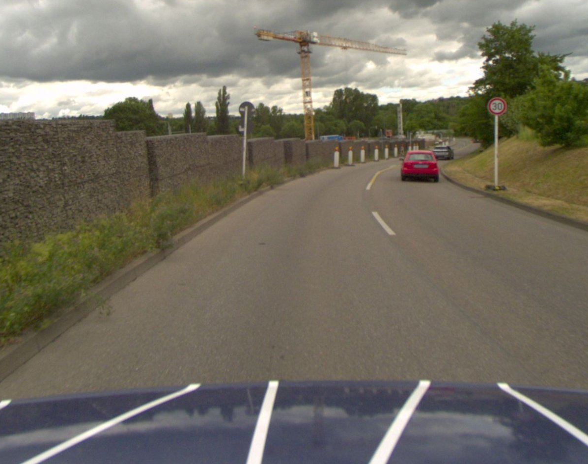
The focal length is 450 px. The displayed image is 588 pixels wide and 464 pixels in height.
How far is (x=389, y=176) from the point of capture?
2353 cm

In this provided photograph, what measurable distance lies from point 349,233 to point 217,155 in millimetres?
7685

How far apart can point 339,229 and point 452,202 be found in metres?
5.75

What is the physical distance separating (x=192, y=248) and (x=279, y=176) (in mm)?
12075

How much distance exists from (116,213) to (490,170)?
1904 cm

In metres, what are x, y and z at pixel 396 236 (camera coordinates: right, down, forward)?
(1.91, 0.04, 8.63)

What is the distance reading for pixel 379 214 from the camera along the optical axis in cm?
1138

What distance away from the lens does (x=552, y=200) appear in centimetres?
1314

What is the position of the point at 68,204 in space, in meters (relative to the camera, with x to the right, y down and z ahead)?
(-3.51, -0.43, 6.81)

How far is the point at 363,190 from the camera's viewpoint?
16.7 meters

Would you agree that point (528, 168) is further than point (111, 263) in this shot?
Yes

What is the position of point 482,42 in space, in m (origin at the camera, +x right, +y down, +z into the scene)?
(19.53, -19.73, 44.84)

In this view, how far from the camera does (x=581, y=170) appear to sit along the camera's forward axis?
1421 cm

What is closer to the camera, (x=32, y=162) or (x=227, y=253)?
(x=32, y=162)

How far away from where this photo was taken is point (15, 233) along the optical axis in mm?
5601

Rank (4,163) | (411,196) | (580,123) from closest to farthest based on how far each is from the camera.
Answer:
(4,163) → (411,196) → (580,123)

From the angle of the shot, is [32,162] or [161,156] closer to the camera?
[32,162]

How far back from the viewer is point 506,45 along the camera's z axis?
43.6m

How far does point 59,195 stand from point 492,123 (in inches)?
1894

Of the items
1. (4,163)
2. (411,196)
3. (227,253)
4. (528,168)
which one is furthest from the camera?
(528,168)

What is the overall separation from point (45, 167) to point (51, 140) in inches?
15.4

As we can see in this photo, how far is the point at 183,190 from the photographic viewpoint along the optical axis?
37.6 feet

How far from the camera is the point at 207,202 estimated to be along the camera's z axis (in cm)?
996
